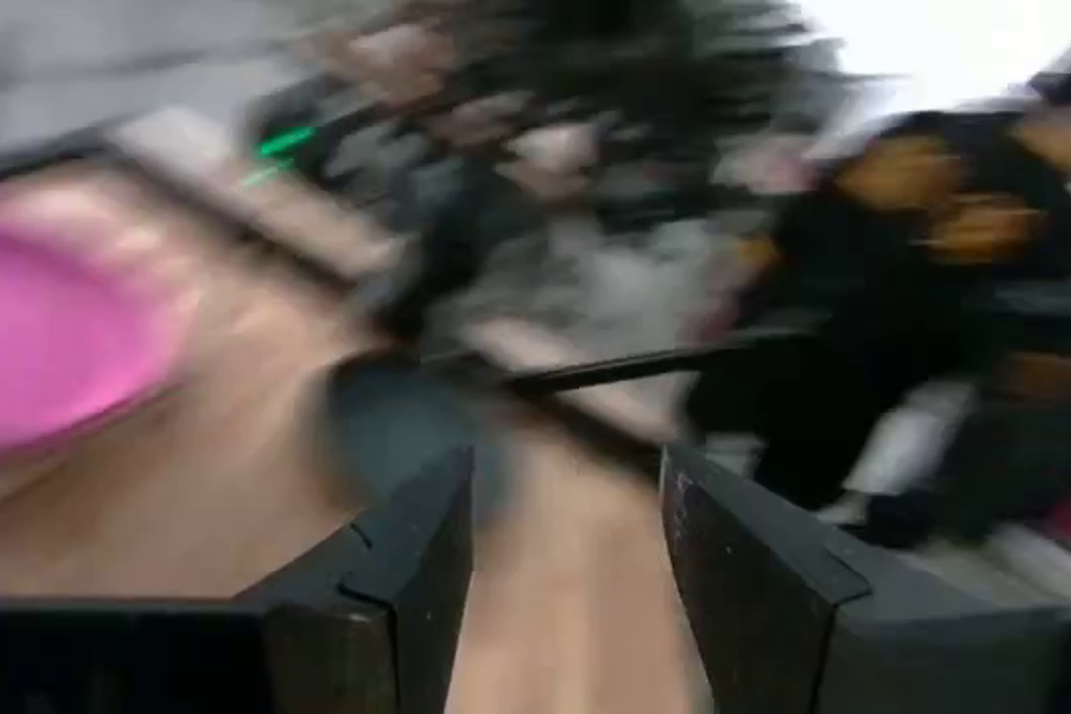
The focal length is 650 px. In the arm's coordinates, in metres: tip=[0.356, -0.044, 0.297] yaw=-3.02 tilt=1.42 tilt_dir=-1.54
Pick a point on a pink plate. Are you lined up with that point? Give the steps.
Pink plate: at (24, 344)
Spot straight below the gripper: below the image
Error right in the image ~ -0.208 m
Error up in the image ~ 0.248 m
Image right, in the arm's axes = (cos(yaw), sin(yaw)) = (cos(-3.02), sin(-3.02)) = (-0.993, -0.121)
Image up, in the arm's axes = (-sin(yaw), cos(yaw)) = (0.121, -0.993)
Move = error right * image right + error up * image up = -0.208 * (-0.993, -0.121) + 0.248 * (0.121, -0.993) = (0.237, -0.221) m
New position = tip + move = (0.356, -0.044) + (0.237, -0.221) = (0.593, -0.265) m
Distance to move = sqrt(0.237**2 + (-0.221)**2) = 0.324 m
Lined up (within 0.02 m)? 0.324 >= 0.02, so no
